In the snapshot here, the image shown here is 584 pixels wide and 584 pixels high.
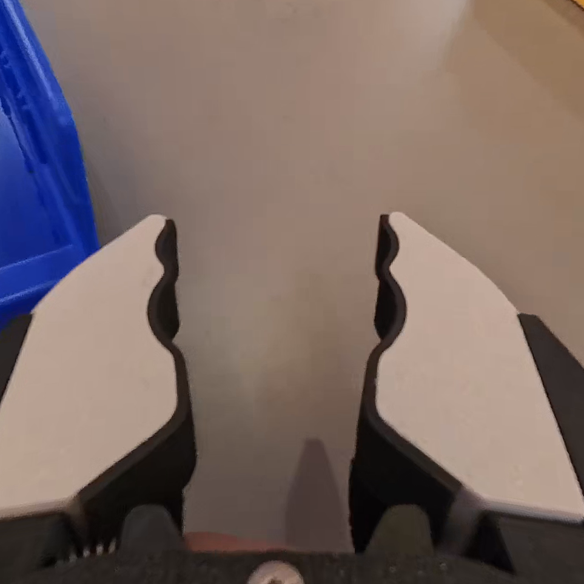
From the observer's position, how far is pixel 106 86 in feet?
0.903

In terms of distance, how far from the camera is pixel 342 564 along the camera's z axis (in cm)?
5.4

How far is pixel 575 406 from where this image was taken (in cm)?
7.6

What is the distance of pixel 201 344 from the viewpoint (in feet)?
0.680

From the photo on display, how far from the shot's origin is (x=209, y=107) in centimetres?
27.9

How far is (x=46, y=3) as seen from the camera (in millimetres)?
306

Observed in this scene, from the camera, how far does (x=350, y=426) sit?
0.200 m

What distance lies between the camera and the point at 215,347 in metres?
0.207

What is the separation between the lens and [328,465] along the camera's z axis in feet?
0.629
